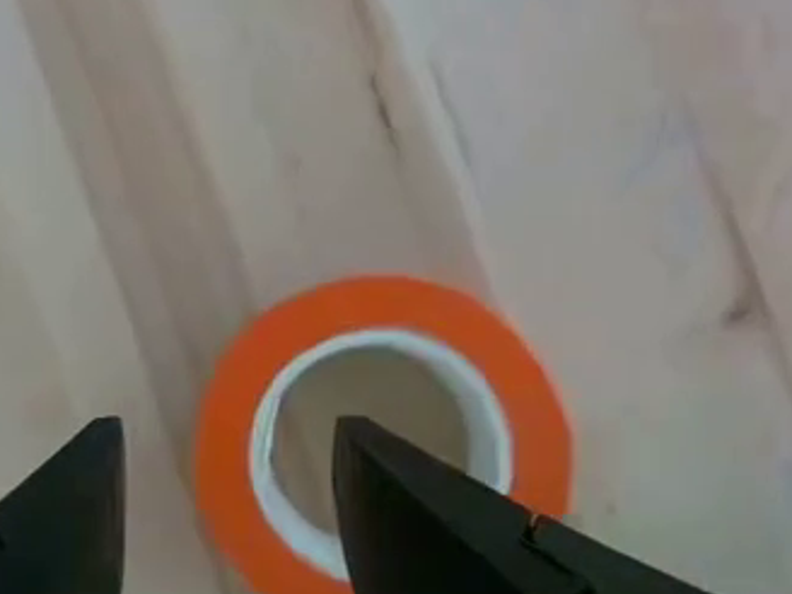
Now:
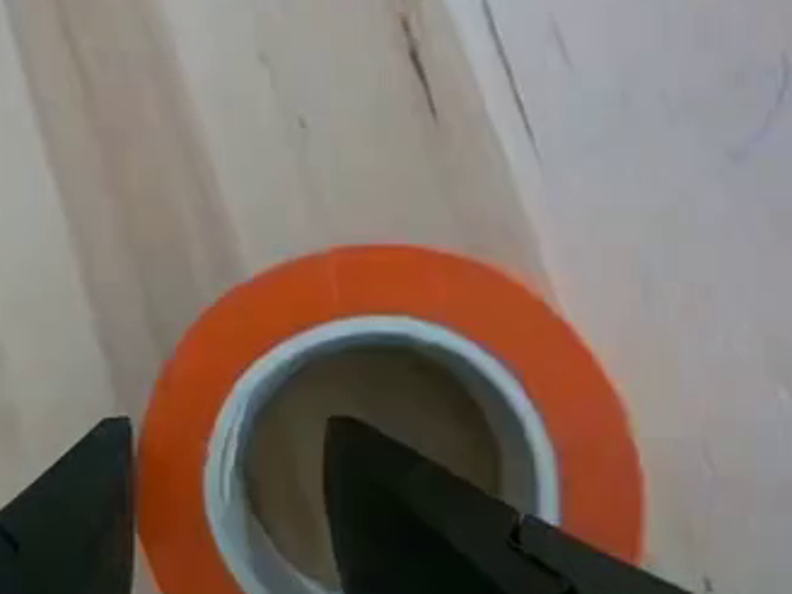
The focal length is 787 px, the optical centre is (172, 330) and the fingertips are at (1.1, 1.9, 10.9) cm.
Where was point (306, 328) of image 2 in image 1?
[315, 336]
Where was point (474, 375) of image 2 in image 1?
[448, 374]
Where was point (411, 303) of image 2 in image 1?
[398, 319]
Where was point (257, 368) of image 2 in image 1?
[279, 368]
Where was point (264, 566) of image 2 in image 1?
[289, 520]
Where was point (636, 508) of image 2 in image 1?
[566, 468]
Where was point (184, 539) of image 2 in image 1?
[232, 501]
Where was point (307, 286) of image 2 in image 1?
[321, 307]
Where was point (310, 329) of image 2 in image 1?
[318, 337]
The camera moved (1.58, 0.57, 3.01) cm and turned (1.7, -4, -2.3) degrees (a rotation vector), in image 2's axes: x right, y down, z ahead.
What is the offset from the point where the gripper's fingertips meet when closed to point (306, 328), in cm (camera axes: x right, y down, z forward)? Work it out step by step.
Same point in image 1: (315, 336)
Lens distortion: small
With the camera's turn undone = (315, 336) rotated by (-1.7, 4, 2.3) degrees = (372, 367)
Shift in x = 372 - 306 = 66 px
Pixels from centre = 372 - 172 = 200 px
Depth = (focal length * move right - pixels from centre * move ahead) / shift = (787 * 1.58 - 200 * 3.01) / 66 = (1243.46 - 602) / 66 = 641.46 / 66 = 9.7 cm
Right of the camera = (x - centre x) * depth / focal length = (306 - 172) * 9.7 / 787 = 1.7 cm
Down from the camera = (y - centre y) * depth / focal length = (328 - 330) * 9.7 / 787 = 0.0 cm
Offset = (right, down, depth) - fingertips = (1.7, 0.0, 9.7) - (1.1, 1.9, 10.9) = (0.6, -1.9, -1.2) cm
Between the fingers? no
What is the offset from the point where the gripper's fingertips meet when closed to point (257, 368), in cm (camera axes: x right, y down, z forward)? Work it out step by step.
Same point in image 1: (279, 368)
Lens distortion: small
With the camera's turn undone = (279, 368) rotated by (-1.7, 4, 2.3) degrees = (334, 397)
Shift in x = 334 - 257 = 77 px
Pixels from centre = 334 - 172 = 162 px
Depth = (focal length * move right - pixels from centre * move ahead) / shift = (787 * 1.58 - 162 * 3.01) / 77 = (1243.46 - 487.62) / 77 = 755.84 / 77 = 9.8 cm
Right of the camera = (x - centre x) * depth / focal length = (257 - 172) * 9.8 / 787 = 1.1 cm
Down from the camera = (y - centre y) * depth / focal length = (368 - 330) * 9.8 / 787 = 0.5 cm
Offset = (right, down, depth) - fingertips = (1.1, 0.5, 9.8) - (1.1, 1.9, 10.9) = (0.0, -1.4, -1.1) cm
Between the fingers? maybe
